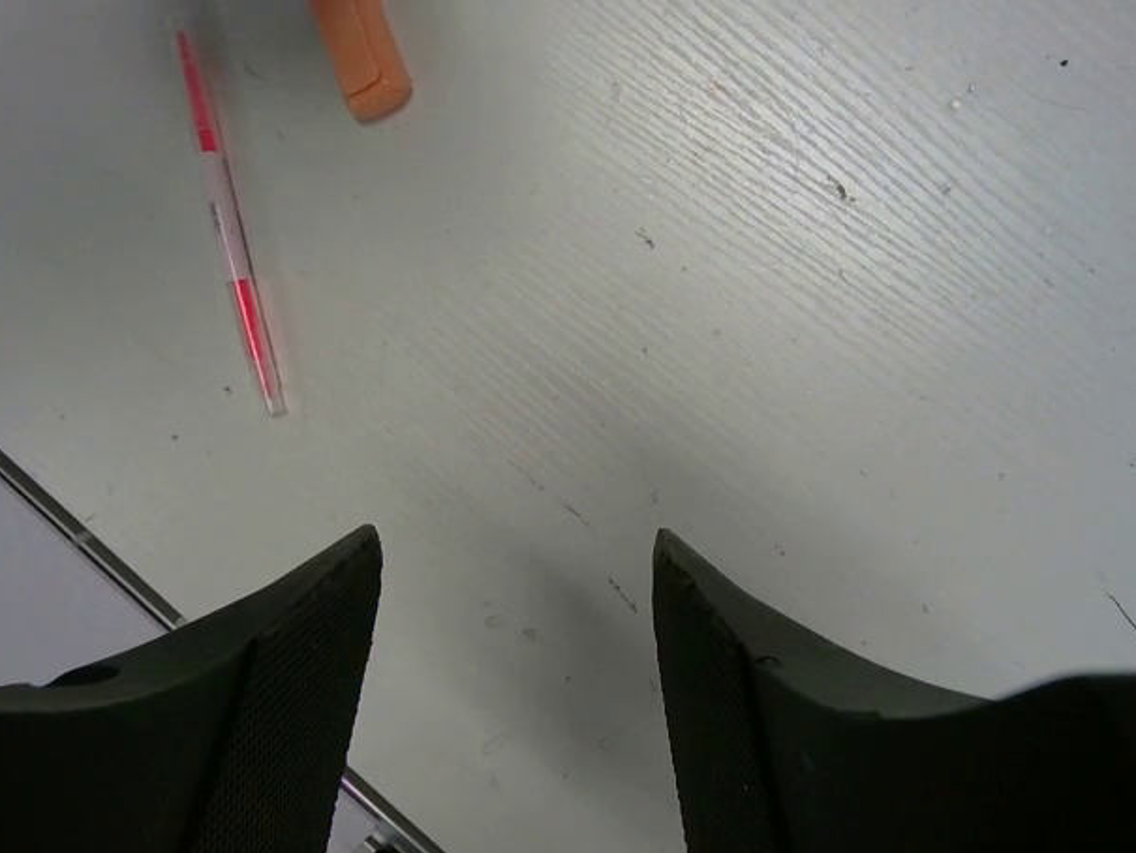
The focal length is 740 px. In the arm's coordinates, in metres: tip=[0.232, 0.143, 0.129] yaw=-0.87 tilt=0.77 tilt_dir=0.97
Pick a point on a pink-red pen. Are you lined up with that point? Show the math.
Pink-red pen: at (220, 196)
Where the gripper would land if it went straight down: (613, 460)
Offset right in the image ~ -0.152 m
Offset up in the image ~ 0.096 m
Image right, in the arm's axes = (cos(yaw), sin(yaw)) = (cos(-0.87), sin(-0.87)) = (0.645, -0.764)
Image up, in the arm's axes = (-sin(yaw), cos(yaw)) = (0.764, 0.645)
Move = offset right * image right + offset up * image up = -0.152 * (0.645, -0.764) + 0.096 * (0.764, 0.645) = (-0.025, 0.178) m
New position = tip + move = (0.232, 0.143) + (-0.025, 0.178) = (0.207, 0.321) m
Length of the move = sqrt((-0.025)**2 + 0.178**2) = 0.180 m
Lined up (within 0.02 m)? 0.180 >= 0.02, so no
